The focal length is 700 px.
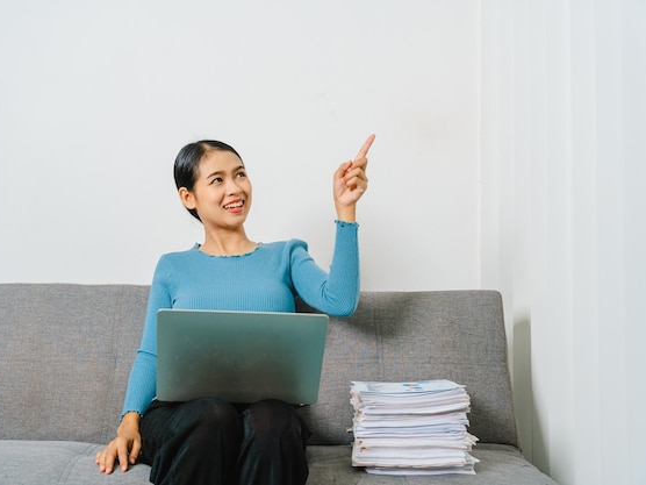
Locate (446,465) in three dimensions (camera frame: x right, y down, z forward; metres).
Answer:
(0.25, 0.45, 1.41)

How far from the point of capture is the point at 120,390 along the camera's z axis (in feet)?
5.72

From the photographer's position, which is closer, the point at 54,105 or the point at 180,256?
the point at 180,256

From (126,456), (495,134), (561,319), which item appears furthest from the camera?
(495,134)

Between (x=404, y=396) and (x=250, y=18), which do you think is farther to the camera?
(x=250, y=18)

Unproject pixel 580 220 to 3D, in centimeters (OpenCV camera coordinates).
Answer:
(58, -5, 158)

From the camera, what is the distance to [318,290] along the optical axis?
5.35ft

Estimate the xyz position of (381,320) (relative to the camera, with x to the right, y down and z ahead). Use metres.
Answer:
(0.15, 0.20, 1.78)

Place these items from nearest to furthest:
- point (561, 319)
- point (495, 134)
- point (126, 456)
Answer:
point (126, 456) → point (561, 319) → point (495, 134)

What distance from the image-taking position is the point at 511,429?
1705 mm

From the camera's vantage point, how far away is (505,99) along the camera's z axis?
81.6 inches

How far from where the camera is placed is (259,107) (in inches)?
89.7

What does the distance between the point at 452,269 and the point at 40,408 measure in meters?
1.28

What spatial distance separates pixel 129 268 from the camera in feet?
7.38

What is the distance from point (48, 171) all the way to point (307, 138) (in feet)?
2.81

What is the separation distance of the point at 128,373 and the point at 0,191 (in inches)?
35.7

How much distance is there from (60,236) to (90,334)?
590 mm

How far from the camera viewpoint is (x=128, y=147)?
2271 millimetres

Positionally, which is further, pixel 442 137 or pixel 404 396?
pixel 442 137

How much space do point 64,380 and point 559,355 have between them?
1215 millimetres

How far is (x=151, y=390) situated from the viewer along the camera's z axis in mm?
1570

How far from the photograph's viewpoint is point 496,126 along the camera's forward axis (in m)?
2.14

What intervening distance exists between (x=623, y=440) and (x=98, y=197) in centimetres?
168
